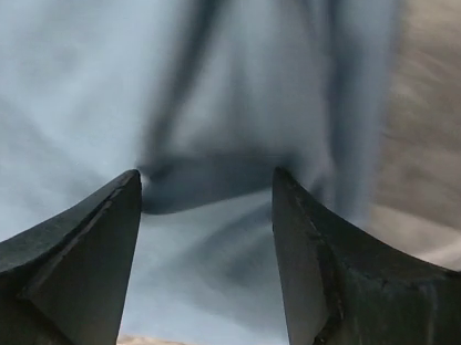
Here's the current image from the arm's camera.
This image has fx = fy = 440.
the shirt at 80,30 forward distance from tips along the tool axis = 46 mm
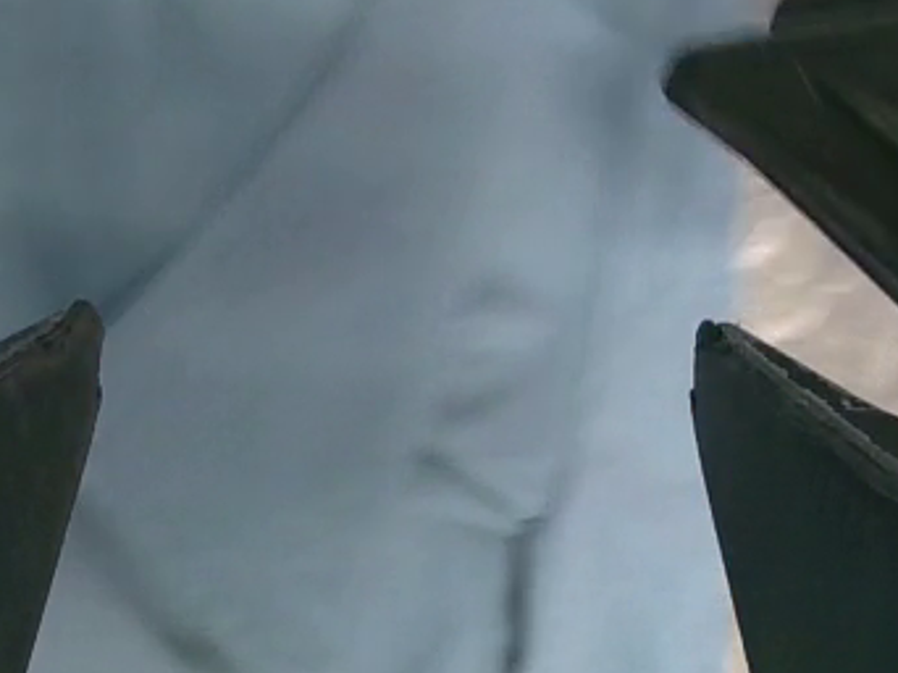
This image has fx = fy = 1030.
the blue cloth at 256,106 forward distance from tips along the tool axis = 95 mm
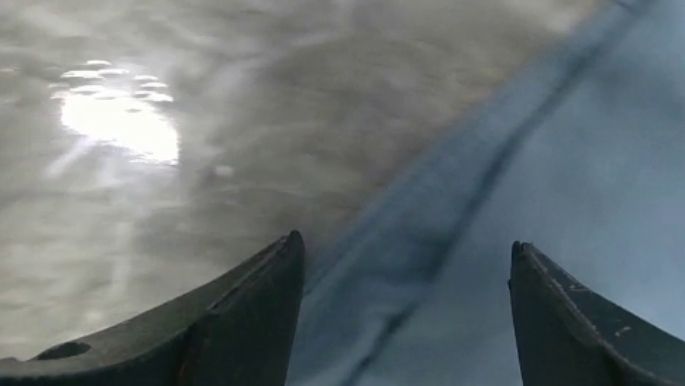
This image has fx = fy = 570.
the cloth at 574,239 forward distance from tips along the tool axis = 16 mm
